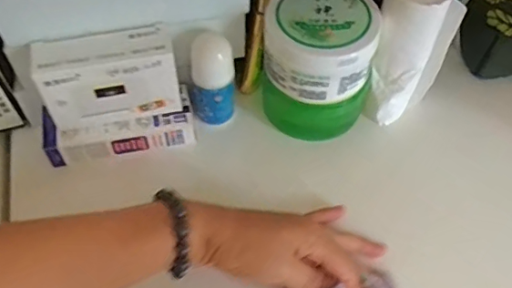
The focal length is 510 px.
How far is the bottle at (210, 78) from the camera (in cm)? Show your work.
Endpoints: (212, 31), (212, 125)
Real span ~ 8.4 cm
Span in the image = 125 - 31 = 94 px
Distance = focal length * real span / span in the image = 510 * 8.4 / 94 = 45.6 cm
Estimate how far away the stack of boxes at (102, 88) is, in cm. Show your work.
Endpoints: (42, 115), (187, 91)
Real span ~ 12.7 cm
Span in the image = sqrt((187 - 42)**2 + (115 - 91)**2) = 147 px
Distance = focal length * real span / span in the image = 510 * 12.7 / 147 = 44.1 cm
